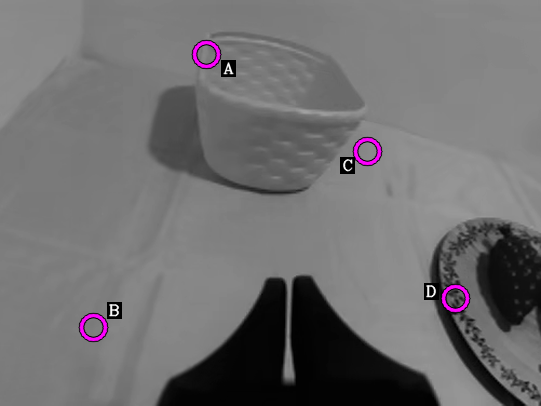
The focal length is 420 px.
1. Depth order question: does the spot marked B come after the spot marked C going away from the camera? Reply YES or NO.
NO
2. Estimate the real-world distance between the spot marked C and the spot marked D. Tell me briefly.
About 287 mm apart.
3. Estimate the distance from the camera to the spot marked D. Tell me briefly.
Depth: 392 mm.
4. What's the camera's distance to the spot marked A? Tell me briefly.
The depth is 465 mm.
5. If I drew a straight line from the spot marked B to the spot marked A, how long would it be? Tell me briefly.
Around 326 mm.
